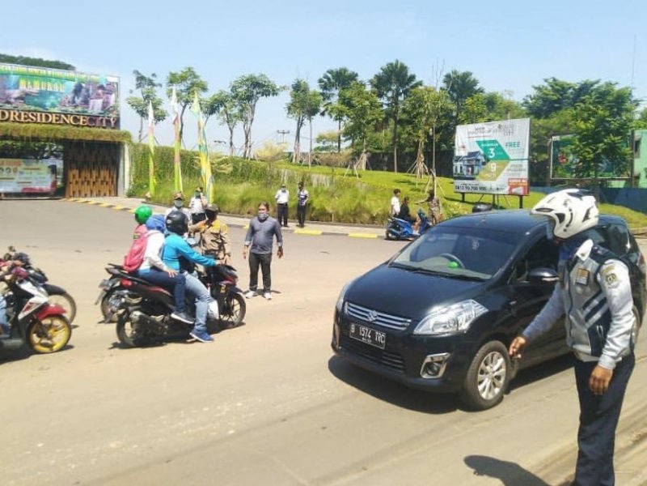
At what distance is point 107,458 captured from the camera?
4074 millimetres

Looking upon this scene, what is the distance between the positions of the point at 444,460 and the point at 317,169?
46.2 metres

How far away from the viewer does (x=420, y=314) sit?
16.3 feet

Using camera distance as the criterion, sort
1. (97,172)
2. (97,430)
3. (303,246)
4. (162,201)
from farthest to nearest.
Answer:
(97,172), (162,201), (303,246), (97,430)

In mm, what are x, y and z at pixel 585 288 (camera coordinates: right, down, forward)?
(1494, 261, 3221)

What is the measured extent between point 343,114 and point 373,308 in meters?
43.3

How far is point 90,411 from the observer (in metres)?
4.92

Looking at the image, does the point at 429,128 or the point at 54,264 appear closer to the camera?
the point at 54,264

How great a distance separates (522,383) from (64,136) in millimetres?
34814

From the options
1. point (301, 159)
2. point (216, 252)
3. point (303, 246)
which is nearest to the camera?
point (216, 252)

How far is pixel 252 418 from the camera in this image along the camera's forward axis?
482cm

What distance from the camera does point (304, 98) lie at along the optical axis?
6359cm

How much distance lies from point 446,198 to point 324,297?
24.1 metres

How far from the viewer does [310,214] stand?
82.3ft

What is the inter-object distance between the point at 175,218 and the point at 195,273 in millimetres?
995

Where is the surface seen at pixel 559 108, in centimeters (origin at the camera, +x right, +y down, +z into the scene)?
(2926, -1671, 7000)

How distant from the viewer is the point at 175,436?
4453 mm

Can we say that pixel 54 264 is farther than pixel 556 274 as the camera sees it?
Yes

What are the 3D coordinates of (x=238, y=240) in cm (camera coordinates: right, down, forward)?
(-281, -7, 1855)

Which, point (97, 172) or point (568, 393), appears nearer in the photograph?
point (568, 393)

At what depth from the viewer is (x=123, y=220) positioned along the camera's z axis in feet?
78.6

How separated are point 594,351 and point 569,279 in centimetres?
43

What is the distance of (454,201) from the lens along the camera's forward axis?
3050 cm
